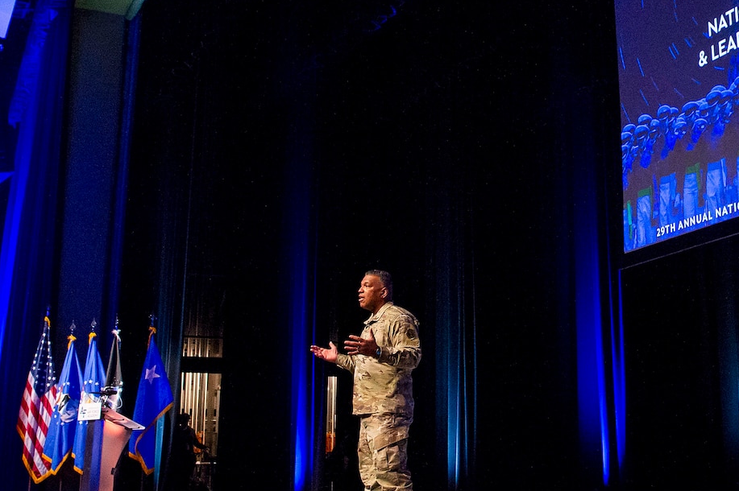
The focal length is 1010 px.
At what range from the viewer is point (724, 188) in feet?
22.3

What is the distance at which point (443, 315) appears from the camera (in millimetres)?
12028

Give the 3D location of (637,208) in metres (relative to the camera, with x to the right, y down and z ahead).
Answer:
(2.11, -0.28, 7.80)

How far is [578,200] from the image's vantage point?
10.8 metres

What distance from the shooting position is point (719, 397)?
11.2 m

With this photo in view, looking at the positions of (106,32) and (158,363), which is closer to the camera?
(158,363)

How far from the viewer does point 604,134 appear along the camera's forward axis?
1073cm

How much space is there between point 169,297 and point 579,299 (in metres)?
4.52

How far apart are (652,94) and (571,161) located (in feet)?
12.4

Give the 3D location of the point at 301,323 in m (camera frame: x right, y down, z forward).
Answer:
(-0.72, 0.85, 11.65)

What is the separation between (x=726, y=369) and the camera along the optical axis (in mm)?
10957

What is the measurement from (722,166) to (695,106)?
1.84 ft

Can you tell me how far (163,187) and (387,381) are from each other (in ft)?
28.6

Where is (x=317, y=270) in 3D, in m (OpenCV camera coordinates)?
(-0.55, 0.27, 11.71)

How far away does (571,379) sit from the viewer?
1139 centimetres

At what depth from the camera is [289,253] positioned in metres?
12.0

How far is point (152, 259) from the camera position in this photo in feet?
40.3

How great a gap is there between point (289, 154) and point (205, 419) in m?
3.81

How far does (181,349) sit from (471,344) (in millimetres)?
3211
